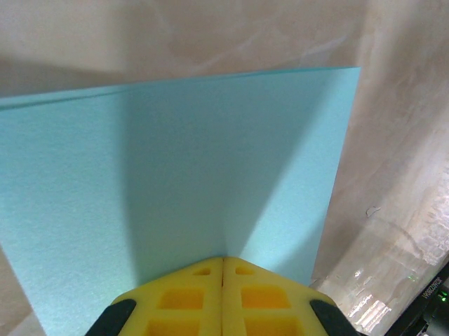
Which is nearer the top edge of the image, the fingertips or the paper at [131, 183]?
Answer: the paper at [131, 183]
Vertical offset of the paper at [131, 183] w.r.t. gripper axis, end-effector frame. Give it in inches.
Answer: up 1.6
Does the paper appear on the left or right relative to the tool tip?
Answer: left
